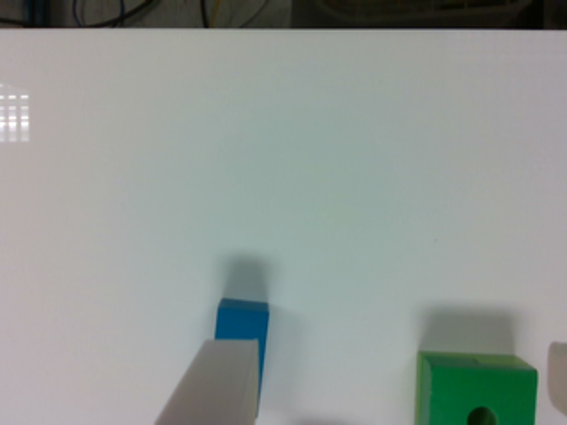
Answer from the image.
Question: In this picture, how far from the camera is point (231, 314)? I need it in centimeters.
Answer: It's 30.0 cm away.

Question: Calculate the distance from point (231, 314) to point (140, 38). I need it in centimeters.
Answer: 17.0 cm

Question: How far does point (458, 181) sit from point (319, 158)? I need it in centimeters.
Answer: Just about 8.4 cm.

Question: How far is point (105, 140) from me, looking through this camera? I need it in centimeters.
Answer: I'd say 32.4 cm.

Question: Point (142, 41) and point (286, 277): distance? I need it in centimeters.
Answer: Best guess: 16.4 cm.

